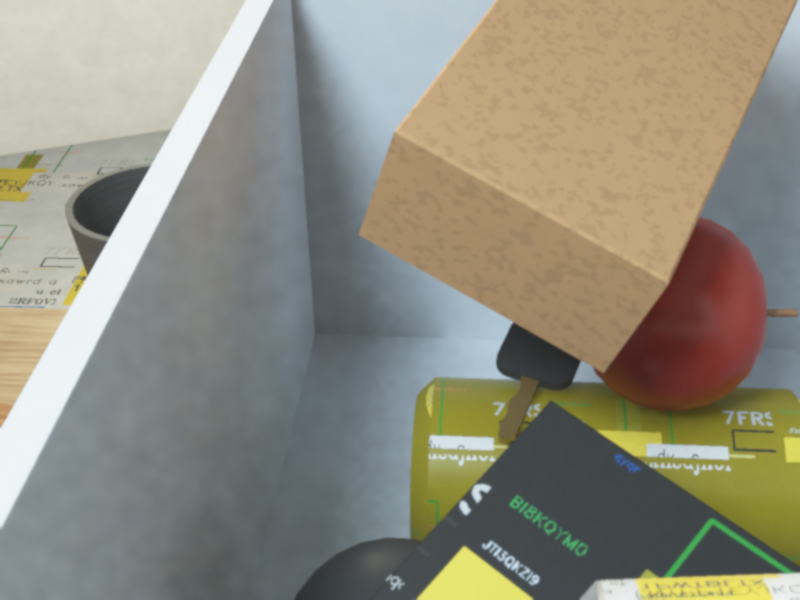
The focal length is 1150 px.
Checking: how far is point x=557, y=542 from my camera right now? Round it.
27 cm
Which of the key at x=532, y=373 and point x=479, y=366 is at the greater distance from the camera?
point x=479, y=366
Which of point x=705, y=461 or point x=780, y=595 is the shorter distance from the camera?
point x=780, y=595
